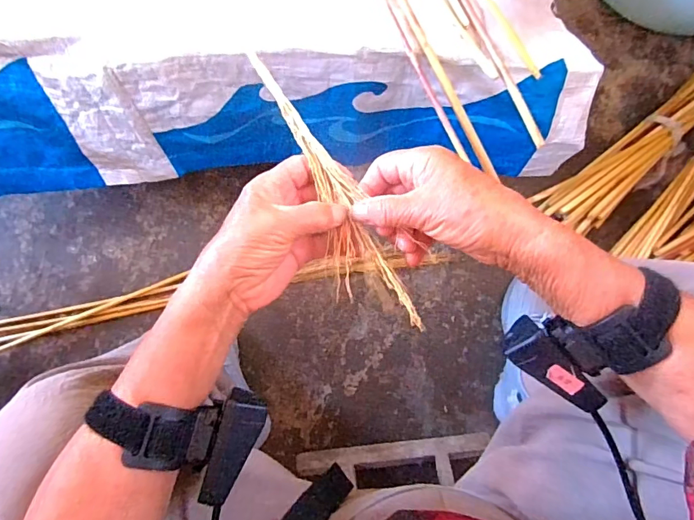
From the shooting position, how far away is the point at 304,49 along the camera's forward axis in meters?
0.46

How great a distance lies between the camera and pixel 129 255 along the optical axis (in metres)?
0.72

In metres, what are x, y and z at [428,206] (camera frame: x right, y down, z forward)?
(0.050, -0.033, 0.273)

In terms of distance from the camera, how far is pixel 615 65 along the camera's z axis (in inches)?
29.39

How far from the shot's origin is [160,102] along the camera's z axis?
51.0cm

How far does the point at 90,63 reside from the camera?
46.6 centimetres

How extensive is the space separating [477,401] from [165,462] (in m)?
0.51

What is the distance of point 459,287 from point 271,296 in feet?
1.51

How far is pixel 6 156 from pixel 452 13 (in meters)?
0.57

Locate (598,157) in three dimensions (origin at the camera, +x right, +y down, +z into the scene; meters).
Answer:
(0.400, -0.164, 0.713)

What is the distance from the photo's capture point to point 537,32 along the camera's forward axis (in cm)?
49.9

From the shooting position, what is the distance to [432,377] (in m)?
0.68

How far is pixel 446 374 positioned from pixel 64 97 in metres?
0.62

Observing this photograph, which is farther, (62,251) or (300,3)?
(62,251)

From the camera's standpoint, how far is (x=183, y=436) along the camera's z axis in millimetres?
278

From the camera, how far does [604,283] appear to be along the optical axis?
25.5 cm

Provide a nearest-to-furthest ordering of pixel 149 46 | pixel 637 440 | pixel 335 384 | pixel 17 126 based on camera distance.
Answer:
pixel 637 440
pixel 149 46
pixel 17 126
pixel 335 384

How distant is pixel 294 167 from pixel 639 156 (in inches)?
24.28

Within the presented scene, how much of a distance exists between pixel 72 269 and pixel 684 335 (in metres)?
0.79

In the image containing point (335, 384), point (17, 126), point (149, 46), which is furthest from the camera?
point (335, 384)

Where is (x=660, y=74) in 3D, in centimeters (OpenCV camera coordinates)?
(52.2, -30.9, 74.6)

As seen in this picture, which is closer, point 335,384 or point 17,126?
point 17,126

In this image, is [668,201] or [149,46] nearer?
[149,46]
